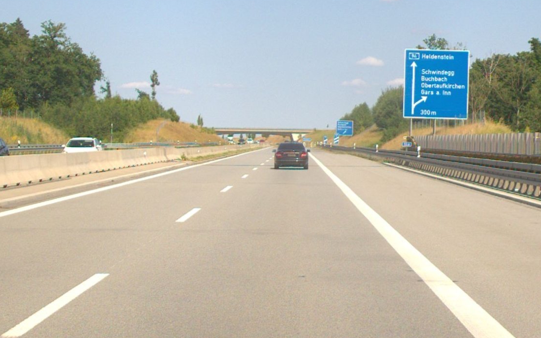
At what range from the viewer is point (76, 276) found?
703 inches

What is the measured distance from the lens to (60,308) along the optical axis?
1459cm

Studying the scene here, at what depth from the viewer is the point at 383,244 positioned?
23.7m

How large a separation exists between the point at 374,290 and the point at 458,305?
168 centimetres

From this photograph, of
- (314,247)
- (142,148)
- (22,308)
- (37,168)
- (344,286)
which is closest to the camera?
(22,308)

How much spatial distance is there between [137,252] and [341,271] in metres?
3.68

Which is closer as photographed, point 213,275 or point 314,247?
point 213,275

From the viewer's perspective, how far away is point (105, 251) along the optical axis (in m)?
21.6

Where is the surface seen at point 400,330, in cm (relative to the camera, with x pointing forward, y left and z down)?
(1317, -103, 127)

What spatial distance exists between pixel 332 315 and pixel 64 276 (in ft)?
14.9

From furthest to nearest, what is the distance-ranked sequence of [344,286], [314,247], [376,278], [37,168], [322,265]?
[37,168], [314,247], [322,265], [376,278], [344,286]

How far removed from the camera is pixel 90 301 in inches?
595

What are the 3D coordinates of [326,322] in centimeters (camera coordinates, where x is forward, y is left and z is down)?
(1372, -46, 125)

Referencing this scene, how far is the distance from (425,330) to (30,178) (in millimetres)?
32833

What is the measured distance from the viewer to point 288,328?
521 inches

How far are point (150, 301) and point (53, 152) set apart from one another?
35.5 metres

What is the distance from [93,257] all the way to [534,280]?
5.70 metres

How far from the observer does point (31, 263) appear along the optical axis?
63.3 feet

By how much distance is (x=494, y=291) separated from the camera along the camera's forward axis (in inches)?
648

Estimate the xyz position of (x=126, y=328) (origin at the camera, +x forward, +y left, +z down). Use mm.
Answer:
(13155, 1128, 1244)

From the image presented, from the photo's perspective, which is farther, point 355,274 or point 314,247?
point 314,247

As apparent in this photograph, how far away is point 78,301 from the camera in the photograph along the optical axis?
15.1m

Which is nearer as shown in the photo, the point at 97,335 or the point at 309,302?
the point at 97,335
